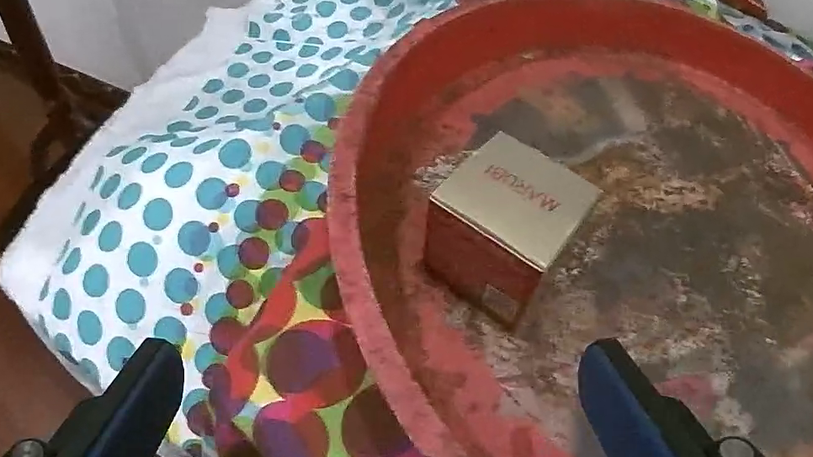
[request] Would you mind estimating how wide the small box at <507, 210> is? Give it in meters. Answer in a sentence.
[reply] The real-world width of the small box at <507, 210> is close to 0.044 m.
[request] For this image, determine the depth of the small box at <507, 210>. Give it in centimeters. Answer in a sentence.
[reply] The range from the camera to the small box at <507, 210> is 15.9 cm.
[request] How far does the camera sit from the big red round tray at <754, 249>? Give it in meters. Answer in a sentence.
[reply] From the viewpoint of this photo, the big red round tray at <754, 249> is 0.201 m away.
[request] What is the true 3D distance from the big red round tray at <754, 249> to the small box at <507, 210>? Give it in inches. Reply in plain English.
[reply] Straight-line distance, the big red round tray at <754, 249> to the small box at <507, 210>: 5.8 in.
